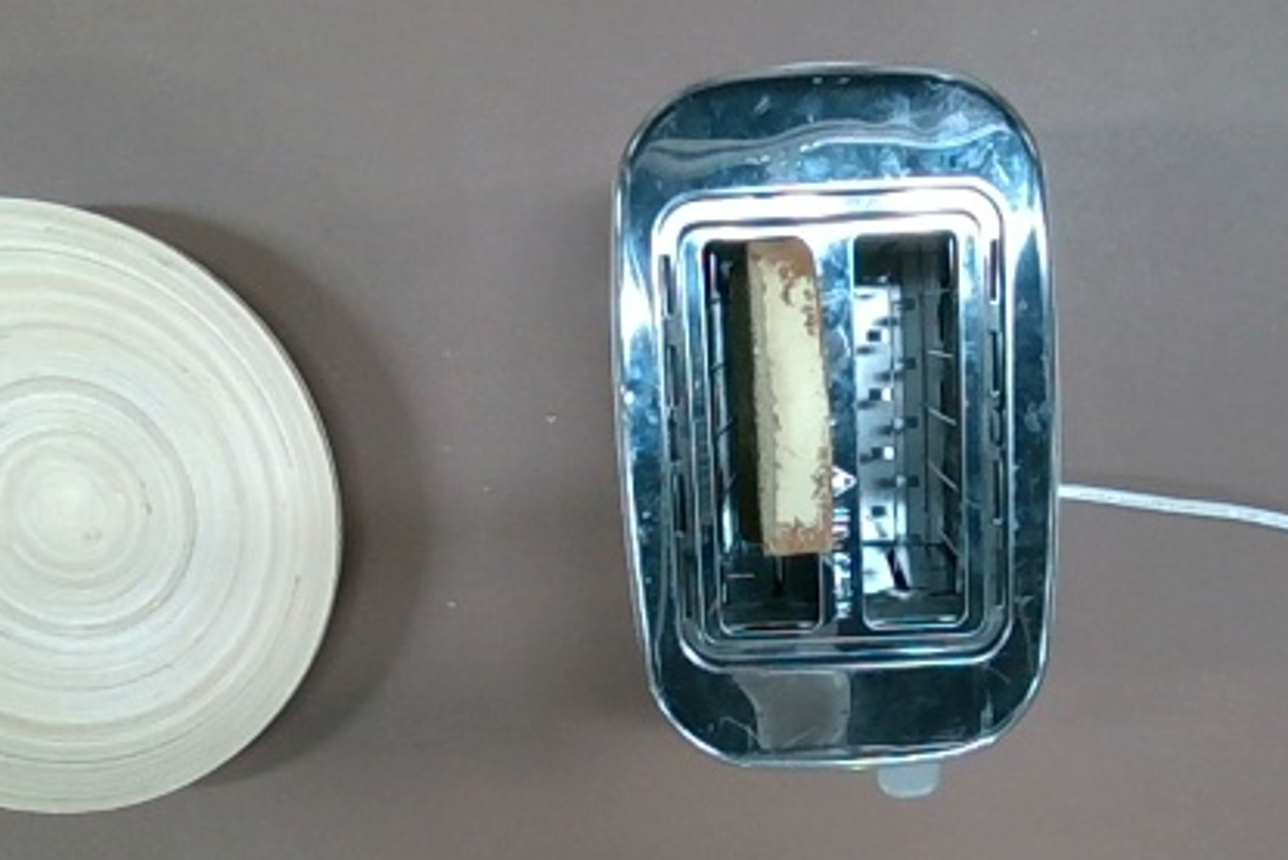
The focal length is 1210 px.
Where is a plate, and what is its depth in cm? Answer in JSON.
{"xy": [69, 501], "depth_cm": 60.7}
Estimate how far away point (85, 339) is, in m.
0.583
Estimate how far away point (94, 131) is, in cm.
58.7
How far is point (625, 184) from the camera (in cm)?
41.0
